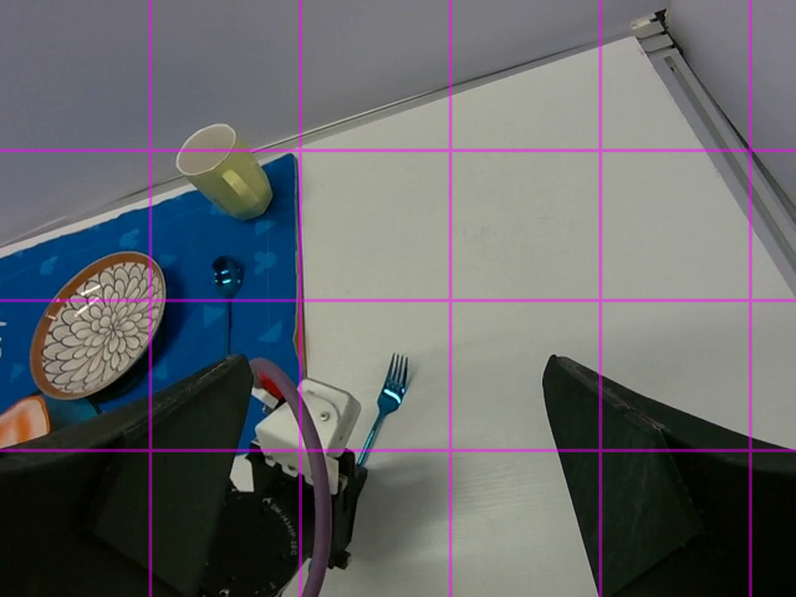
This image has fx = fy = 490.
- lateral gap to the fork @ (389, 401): 0.5 cm left
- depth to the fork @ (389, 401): 48.6 cm
